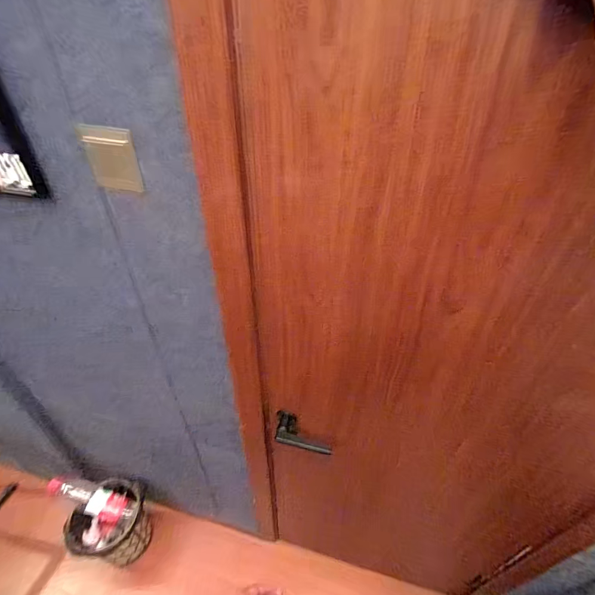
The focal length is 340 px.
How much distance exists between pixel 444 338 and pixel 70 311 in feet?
3.451

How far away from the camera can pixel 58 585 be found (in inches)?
49.09

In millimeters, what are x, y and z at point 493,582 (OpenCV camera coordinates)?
(618, 901, 1001)

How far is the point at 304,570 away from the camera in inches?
51.00

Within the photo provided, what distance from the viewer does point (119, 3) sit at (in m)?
0.394

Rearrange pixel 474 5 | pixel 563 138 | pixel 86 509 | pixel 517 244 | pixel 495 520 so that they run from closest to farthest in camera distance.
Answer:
pixel 474 5 → pixel 563 138 → pixel 517 244 → pixel 495 520 → pixel 86 509

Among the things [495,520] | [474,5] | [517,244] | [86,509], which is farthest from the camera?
[86,509]

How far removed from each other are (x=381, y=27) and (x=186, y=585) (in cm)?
180.1

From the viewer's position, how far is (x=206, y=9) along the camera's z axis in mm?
368

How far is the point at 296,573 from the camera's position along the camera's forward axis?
1299mm

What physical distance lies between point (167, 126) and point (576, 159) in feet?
1.565

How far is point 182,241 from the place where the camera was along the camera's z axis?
56.5cm

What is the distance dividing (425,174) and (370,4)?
0.565 feet

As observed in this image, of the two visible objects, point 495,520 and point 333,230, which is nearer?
point 333,230

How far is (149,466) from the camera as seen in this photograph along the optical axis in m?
1.333

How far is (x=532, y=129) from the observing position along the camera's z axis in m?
0.351

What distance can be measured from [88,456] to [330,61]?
151.8cm

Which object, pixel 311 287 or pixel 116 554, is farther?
pixel 116 554

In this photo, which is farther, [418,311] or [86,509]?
[86,509]

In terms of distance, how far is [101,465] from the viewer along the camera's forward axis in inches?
50.58

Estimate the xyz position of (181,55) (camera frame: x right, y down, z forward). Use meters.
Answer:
(-0.129, -0.268, 0.393)

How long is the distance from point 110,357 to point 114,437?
0.352 m

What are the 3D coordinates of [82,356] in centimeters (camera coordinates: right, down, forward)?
(-73.0, 20.5, 115.3)
